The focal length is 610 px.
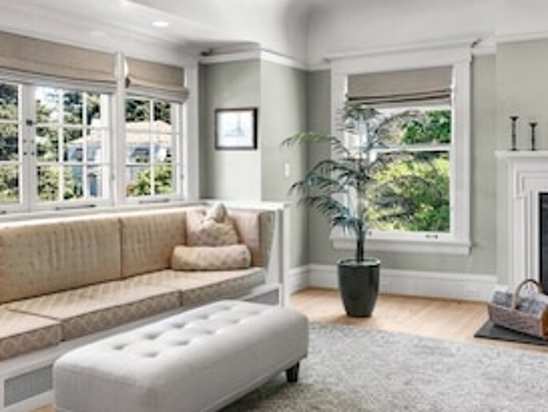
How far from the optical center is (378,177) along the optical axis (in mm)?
5573

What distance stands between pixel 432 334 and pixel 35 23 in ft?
11.5

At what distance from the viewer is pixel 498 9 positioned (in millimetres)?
4808

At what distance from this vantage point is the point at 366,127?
5.46 meters

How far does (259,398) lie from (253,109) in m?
2.87

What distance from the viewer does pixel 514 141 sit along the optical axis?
4813mm

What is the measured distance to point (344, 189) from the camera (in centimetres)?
538

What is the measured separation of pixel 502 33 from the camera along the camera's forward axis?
4.80 metres

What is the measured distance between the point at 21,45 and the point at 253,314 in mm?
2420

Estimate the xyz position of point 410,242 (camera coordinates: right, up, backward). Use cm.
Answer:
(126, -32, -556)

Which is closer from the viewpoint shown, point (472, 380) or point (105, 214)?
point (472, 380)

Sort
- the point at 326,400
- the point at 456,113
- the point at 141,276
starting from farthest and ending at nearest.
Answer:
the point at 456,113
the point at 141,276
the point at 326,400

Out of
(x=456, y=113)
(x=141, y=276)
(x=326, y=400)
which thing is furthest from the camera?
(x=456, y=113)

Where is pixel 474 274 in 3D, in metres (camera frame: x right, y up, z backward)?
(1.77, -0.59, -5.32)

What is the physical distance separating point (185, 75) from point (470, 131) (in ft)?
8.55

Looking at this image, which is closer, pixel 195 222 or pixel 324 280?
pixel 195 222

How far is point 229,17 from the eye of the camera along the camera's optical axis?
4974 mm

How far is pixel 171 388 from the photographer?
251cm

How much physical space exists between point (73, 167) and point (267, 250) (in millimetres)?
1577

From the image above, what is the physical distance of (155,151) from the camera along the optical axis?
17.5ft

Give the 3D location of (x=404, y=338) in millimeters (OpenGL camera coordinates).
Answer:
(905, -901, -4229)

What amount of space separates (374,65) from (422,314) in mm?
2312

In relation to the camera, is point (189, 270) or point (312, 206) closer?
point (189, 270)
